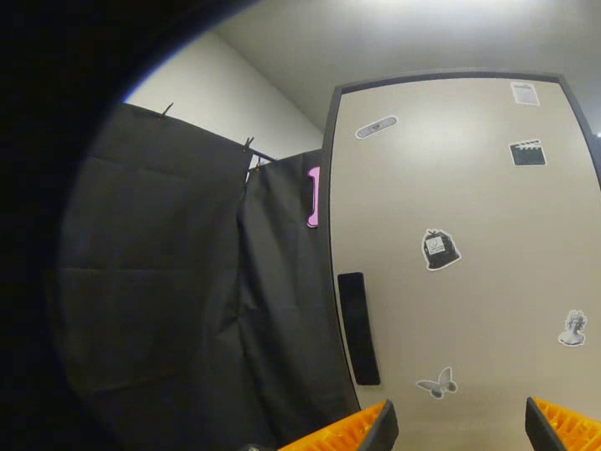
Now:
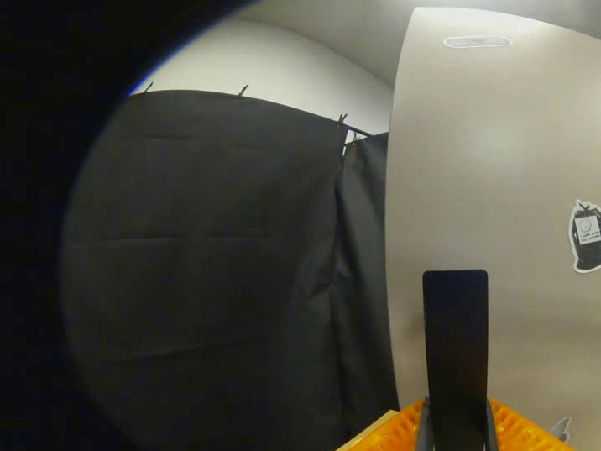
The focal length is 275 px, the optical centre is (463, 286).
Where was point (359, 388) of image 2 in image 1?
[287, 420]
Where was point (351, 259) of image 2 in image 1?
[254, 288]
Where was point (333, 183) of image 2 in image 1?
[235, 211]
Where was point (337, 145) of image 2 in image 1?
[241, 171]
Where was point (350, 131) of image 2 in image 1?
[255, 156]
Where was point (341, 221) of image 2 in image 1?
[243, 250]
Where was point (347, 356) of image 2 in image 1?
[266, 389]
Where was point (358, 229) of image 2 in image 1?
[260, 258]
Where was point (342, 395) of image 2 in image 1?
[271, 430]
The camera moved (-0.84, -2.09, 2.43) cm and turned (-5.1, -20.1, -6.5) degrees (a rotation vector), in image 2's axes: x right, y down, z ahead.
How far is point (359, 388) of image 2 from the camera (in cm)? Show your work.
Same point in image 1: (287, 420)
Lens distortion: too large to triangulate
Estimated depth ≈ 94.1 cm
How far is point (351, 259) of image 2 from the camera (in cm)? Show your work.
Same point in image 1: (254, 288)
Lens distortion: too large to triangulate
Estimated depth ≈ 98.4 cm
